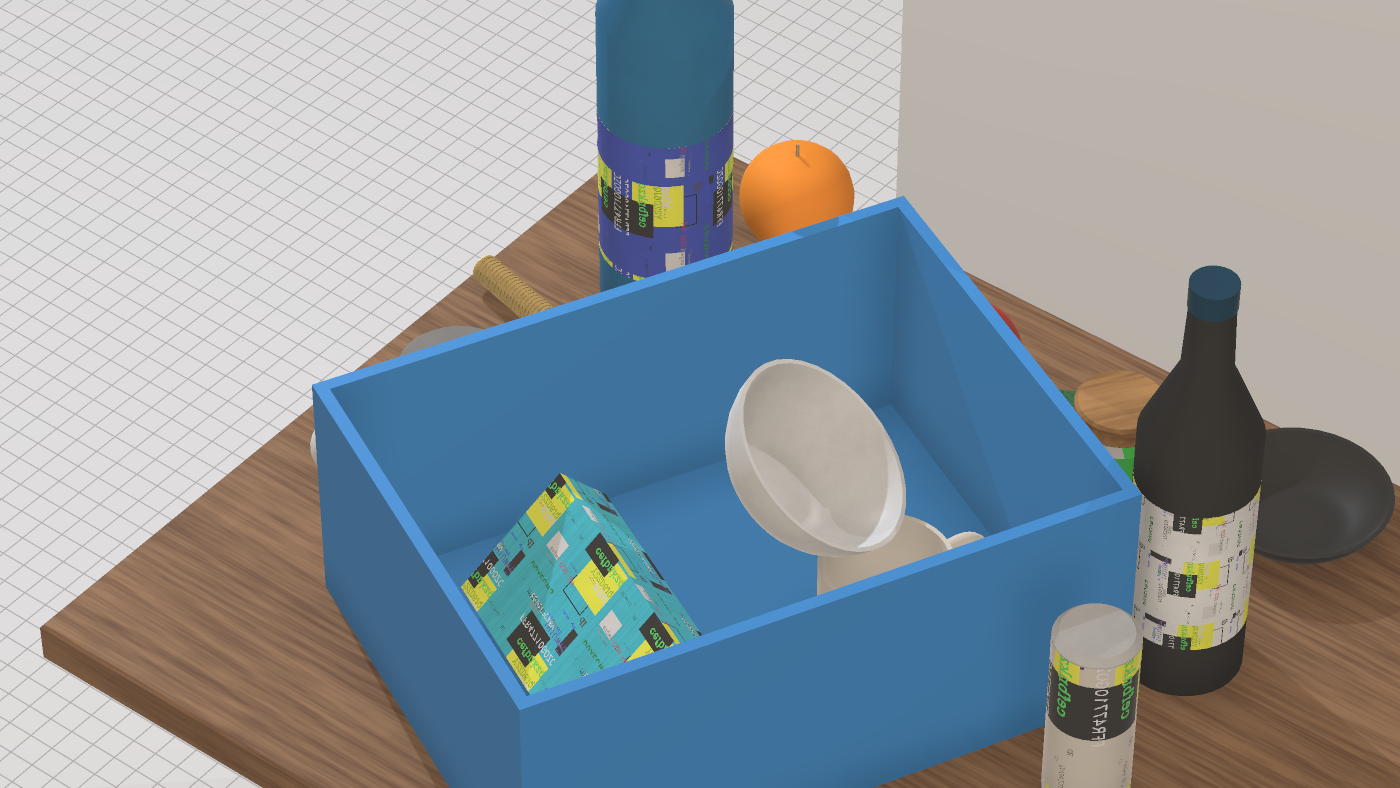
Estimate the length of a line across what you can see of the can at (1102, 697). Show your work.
Actual span ≈ 5.3 cm
Edge pixels: (1047, 693), (1137, 700)
Apparent span = √((1137 - 1047)² + (700 - 693)²) = 90 px
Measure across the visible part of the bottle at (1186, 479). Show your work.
Actual span ≈ 7.5 cm
Edge pixels: (1133, 474), (1260, 487)
Apparent span = √((1260 - 1133)² + (487 - 474)²) = 128 px
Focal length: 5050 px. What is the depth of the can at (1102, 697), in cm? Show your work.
Depth = focal length × actual span / apparent span = 5050 × 5.3 / 90 = 297.4 cm
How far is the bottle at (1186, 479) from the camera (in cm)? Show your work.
Depth = focal length × actual span / apparent span = 5050 × 7.5 / 128 = 295.9 cm
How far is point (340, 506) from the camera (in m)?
3.050
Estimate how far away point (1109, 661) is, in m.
2.908
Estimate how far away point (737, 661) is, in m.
2.886
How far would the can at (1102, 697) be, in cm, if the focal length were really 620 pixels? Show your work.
Depth = focal length × actual span / apparent span = 620 × 5.3 / 90 = 36.5 cm
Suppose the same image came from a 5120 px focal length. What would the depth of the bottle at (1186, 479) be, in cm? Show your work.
Depth = focal length × actual span / apparent span = 5120 × 7.5 / 128 = 300.0 cm
